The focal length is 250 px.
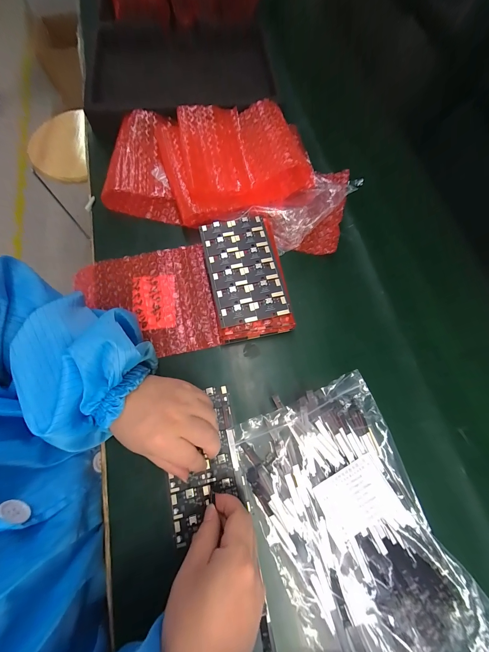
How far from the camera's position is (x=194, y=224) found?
13.45 inches

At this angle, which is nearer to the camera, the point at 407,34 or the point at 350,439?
the point at 350,439

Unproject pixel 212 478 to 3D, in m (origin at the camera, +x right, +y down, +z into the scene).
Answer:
(-0.032, 0.152, 0.251)

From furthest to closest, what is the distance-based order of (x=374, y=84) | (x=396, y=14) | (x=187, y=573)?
(x=374, y=84)
(x=396, y=14)
(x=187, y=573)

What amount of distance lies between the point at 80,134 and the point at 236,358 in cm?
106.8

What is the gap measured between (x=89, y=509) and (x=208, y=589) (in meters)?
0.133

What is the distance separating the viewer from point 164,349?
287 mm

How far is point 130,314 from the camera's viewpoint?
0.252m

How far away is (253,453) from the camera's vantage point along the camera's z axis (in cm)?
25.3

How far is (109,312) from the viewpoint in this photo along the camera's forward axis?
0.223 metres

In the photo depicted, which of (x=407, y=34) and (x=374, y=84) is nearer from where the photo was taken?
(x=407, y=34)

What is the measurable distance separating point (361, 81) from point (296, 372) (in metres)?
1.395

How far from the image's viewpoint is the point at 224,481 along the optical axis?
0.822 feet

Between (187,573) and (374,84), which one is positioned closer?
(187,573)

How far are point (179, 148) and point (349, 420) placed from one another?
0.400 m

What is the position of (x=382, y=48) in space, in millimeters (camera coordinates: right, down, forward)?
(540, -1084, 982)

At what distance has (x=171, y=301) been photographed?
1.004 feet

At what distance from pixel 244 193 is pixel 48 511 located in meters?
0.377

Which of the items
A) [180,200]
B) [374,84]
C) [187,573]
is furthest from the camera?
[374,84]

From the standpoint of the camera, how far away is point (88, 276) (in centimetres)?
32.0

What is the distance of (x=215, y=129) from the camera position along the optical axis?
0.352m

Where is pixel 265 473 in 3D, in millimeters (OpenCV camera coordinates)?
(20, 142, 241)

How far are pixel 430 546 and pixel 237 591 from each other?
184 mm
